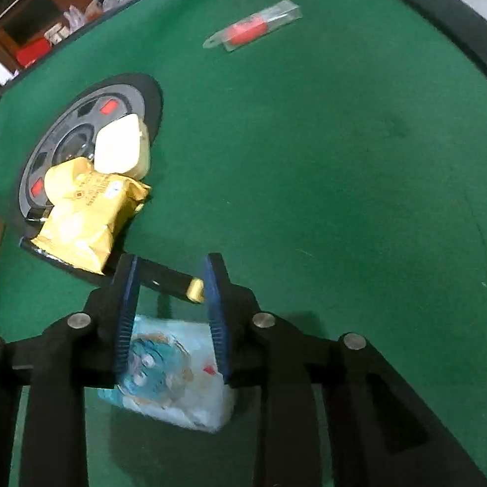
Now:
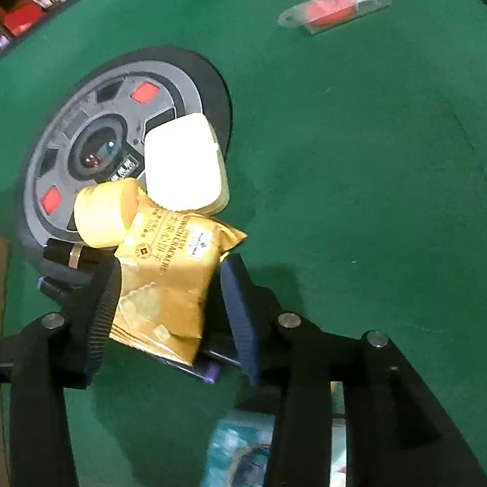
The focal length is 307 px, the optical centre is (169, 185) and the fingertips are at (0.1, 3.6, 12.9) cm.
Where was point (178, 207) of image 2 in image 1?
[109, 172]
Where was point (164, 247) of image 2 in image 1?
[92, 192]
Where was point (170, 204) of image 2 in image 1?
[106, 173]
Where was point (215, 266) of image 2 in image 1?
[123, 204]
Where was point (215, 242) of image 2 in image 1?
[124, 188]
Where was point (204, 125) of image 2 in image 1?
[135, 120]
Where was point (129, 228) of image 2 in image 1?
[74, 183]
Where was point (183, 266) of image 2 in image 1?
[101, 202]
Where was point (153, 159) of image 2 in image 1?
[101, 146]
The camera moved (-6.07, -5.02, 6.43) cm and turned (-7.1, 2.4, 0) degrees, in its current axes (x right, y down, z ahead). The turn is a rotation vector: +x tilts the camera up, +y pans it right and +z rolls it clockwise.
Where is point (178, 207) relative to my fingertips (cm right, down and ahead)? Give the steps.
In image 1: (109, 172)
Lens distortion: small
Without the rotation = (109, 172) rotated by (7.1, -2.4, 0) degrees = (95, 133)
Disparity in x = 95 - 178 = -83 px
Pixels from centre = 95 - 169 = -74 px
Depth = (focal length · move right - pixels from centre · move ahead) / disparity = (307 · (-6.07) - (-74) · 6.43) / (-83) = (-1863.49 - (-475.82)) / (-83) = -1387.67 / (-83) = 16.7 cm
Right of the camera = (x - centre x) · depth / focal length = (178 - 169) · 16.7 / 307 = 0.5 cm
Down from the camera = (y - centre y) · depth / focal length = (207 - 185) · 16.7 / 307 = 1.2 cm
From the fingertips = (right, down, depth) - fingertips = (0.5, 1.2, 16.7) - (0.1, 3.6, 12.9) = (0.4, -2.4, 3.8) cm
Would the fingertips close on that exact spot? no
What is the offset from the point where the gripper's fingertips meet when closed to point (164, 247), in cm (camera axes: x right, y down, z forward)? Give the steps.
In image 1: (92, 192)
Lens distortion: small
Without the rotation = (92, 192) rotated by (7.1, -2.4, 0) degrees = (78, 154)
Disparity in y = 154 - 247 = -93 px
Pixels from centre = 154 - 185 = -31 px
Depth = (focal length · move down - pixels from centre · move ahead) / disparity = (307 · (-5.02) - (-31) · 6.43) / (-93) = (-1541.14 - (-199.33)) / (-93) = -1341.81 / (-93) = 14.4 cm
Right of the camera = (x - centre x) · depth / focal length = (164 - 169) · 14.4 / 307 = -0.2 cm
Down from the camera = (y - centre y) · depth / focal length = (247 - 185) · 14.4 / 307 = 2.9 cm
From the fingertips = (right, down, depth) - fingertips = (-0.2, 2.9, 14.4) - (0.1, 3.6, 12.9) = (-0.3, -0.7, 1.5) cm
Would the fingertips close on that exact spot? no
